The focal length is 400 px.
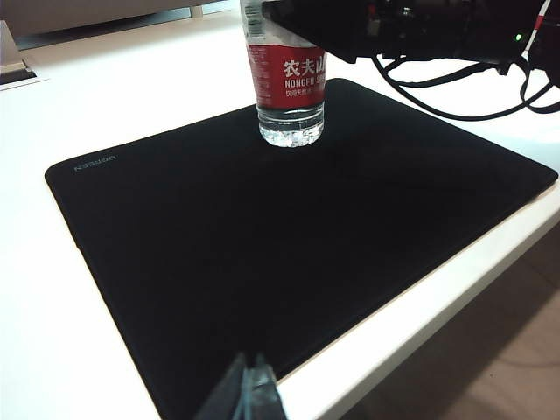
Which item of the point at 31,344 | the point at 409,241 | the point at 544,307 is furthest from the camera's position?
the point at 544,307

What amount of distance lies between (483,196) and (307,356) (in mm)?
196

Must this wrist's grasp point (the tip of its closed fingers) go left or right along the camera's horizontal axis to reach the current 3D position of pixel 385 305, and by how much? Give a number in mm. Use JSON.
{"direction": "right", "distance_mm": 68}

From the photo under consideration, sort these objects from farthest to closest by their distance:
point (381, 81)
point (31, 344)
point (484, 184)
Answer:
1. point (381, 81)
2. point (484, 184)
3. point (31, 344)

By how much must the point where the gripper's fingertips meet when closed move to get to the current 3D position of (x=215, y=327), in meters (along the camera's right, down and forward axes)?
(-0.031, 0.028, 0.129)

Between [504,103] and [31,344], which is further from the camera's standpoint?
[504,103]

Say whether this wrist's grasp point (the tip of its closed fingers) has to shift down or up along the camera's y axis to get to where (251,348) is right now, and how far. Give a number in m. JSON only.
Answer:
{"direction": "down", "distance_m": 0.036}

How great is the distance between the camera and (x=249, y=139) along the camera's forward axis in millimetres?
384

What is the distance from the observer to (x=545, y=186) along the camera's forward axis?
0.323 m

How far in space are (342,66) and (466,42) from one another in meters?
0.267

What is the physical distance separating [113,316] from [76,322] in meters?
0.021

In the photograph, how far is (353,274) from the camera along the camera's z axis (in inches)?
9.94

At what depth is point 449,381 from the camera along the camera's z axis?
678 mm

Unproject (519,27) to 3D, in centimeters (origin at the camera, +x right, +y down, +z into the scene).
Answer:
(16.3, -12.9, 28.0)

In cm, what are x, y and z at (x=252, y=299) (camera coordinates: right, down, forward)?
(-2.1, 5.3, 23.8)

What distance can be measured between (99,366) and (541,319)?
0.821 m

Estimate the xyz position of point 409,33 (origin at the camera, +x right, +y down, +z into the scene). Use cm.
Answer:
(8.7, -12.6, 28.3)

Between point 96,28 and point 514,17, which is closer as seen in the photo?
point 514,17

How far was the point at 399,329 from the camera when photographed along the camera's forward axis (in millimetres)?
225

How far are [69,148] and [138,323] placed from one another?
234mm

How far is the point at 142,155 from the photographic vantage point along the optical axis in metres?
0.364

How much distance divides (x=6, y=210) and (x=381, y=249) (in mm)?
287

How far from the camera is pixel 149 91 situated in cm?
48.2

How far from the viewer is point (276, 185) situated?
32.5 centimetres

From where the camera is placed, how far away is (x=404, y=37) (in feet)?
0.930

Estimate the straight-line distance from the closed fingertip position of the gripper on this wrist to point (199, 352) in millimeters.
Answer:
130

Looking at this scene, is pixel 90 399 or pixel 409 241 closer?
pixel 90 399
